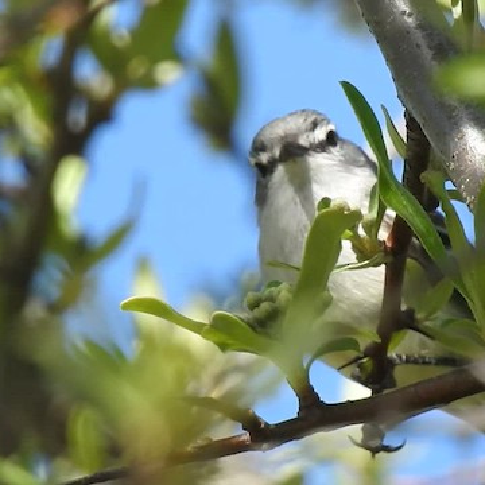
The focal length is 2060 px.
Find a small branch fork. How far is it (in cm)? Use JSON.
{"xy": [394, 283], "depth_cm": 48.7}
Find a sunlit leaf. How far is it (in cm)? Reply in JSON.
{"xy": [392, 185], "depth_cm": 44.3}
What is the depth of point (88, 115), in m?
0.684
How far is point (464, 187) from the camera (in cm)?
47.5
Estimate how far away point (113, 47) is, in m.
0.675
